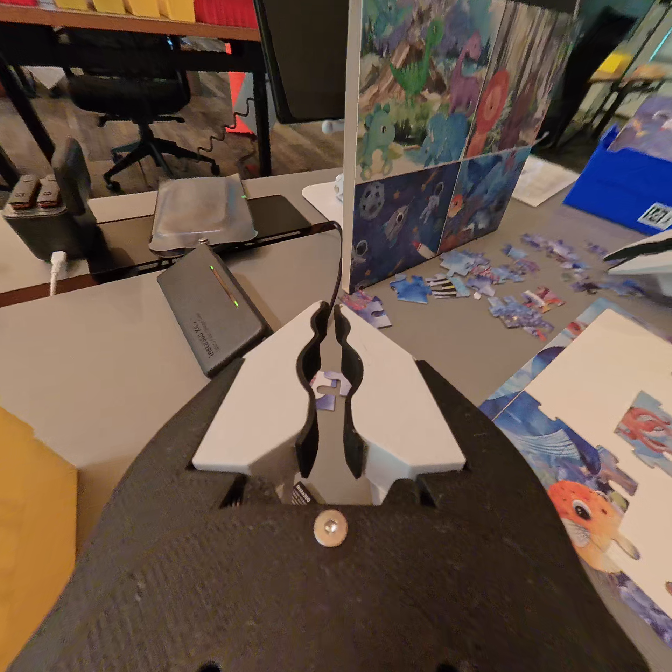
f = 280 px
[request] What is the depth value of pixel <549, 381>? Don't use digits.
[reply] two hundred sixty-two millimetres
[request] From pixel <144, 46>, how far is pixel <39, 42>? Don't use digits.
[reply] three hundred thirty-five millimetres
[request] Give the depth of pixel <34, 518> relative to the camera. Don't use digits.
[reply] one hundred twenty-six millimetres
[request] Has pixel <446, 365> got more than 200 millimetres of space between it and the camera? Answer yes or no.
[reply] yes
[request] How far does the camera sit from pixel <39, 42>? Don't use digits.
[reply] nine hundred fourteen millimetres
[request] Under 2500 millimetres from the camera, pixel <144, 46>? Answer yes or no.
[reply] yes
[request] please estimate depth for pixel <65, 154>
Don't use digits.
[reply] two hundred forty-eight millimetres
